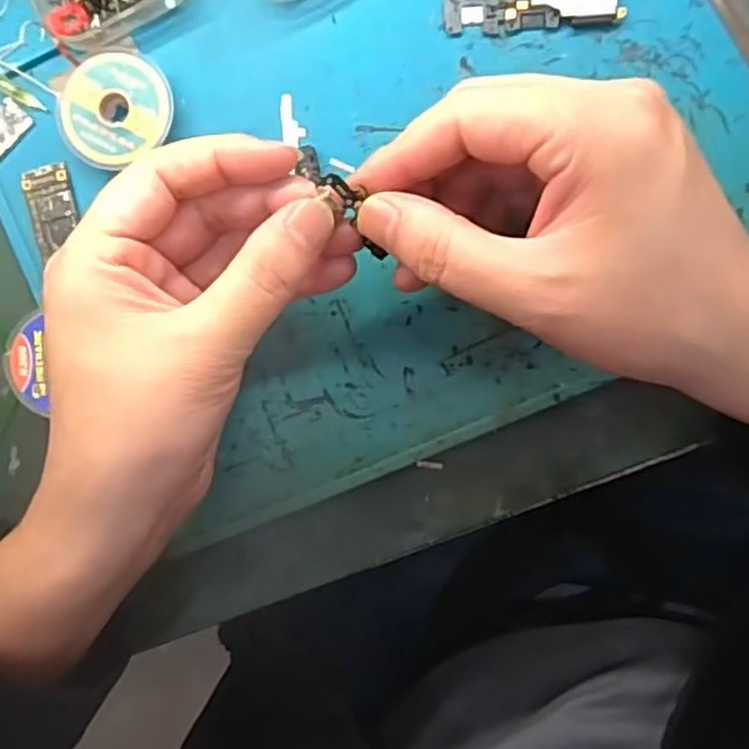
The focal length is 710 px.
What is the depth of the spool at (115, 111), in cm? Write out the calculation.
Opposite edges: (115, 51), (115, 172)
Physical size ≈ 4.7 cm
Size in the image = 172 − 51 = 121 px
Distance from the camera = focal length × physical size / size in the image = 710 × 4.7 / 121 = 27.6 cm
